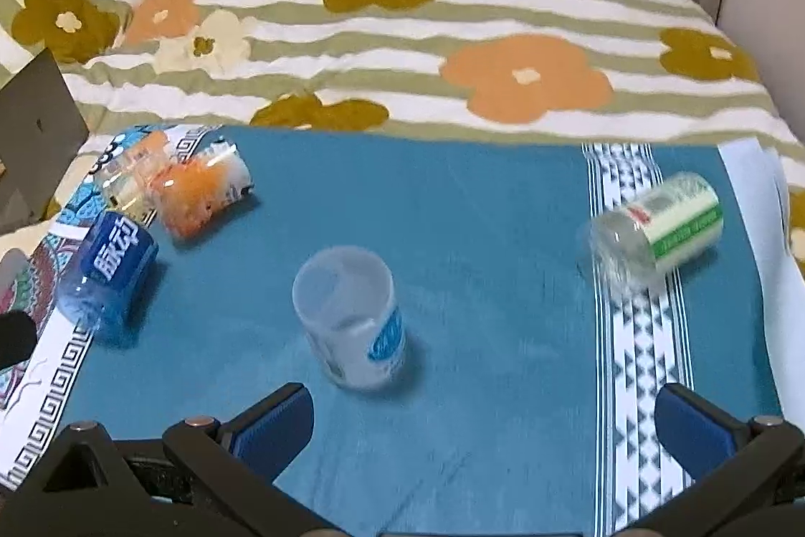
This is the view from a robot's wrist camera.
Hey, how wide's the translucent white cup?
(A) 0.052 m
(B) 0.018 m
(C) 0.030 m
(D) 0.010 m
(A)
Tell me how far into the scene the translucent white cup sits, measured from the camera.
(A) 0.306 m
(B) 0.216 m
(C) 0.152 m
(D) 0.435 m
(A)
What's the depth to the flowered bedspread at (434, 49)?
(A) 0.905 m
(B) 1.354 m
(A)
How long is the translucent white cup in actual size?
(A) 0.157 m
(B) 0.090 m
(B)
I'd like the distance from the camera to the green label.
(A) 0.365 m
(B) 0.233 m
(A)
